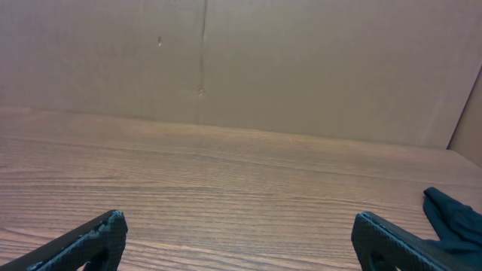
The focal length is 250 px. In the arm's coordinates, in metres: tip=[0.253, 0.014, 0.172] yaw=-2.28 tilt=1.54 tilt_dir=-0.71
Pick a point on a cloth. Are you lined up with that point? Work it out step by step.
Cloth: pixel (456, 222)
Where the gripper would land if lowered straight down: below the image
Gap right in the image ≈ 0.330 m
Gap up in the image ≈ 0.192 m
Image right, in the arm's axes = (cos(yaw), sin(yaw)) = (cos(-2.28), sin(-2.28)) = (-0.651, -0.759)
Image up, in the arm's axes = (-sin(yaw), cos(yaw)) = (0.759, -0.651)
Move = gap right × image right + gap up × image up = 0.330 × (-0.651, -0.759) + 0.192 × (0.759, -0.651) = (-0.069, -0.375) m
New position = tip + move = (0.253, 0.014) + (-0.069, -0.375) = (0.184, -0.361) m
Distance to move = √((-0.069)² + (-0.375)²) = 0.381 m
Lined up (within 0.02 m)? 0.381 ≥ 0.02, so no
